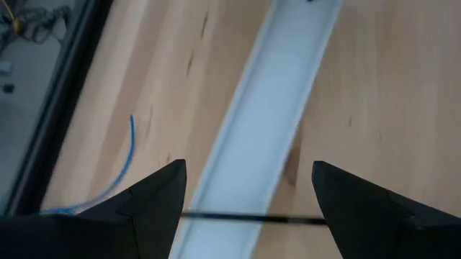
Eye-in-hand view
Operator: what's the side-to-side gap from the fingers to the flat white strip at pixel x=267, y=123
Use millimeters.
Robot: Something like 16 mm right.
Operator: How far does the camera sit from the flat white strip at pixel x=267, y=123? Use millimeters.
Robot: 177 mm.
Operator: How far in front of the end effector tip, along its axis, is the thin black ziptie at pixel x=252, y=217? Use millimeters.
Robot: Around 34 mm forward.
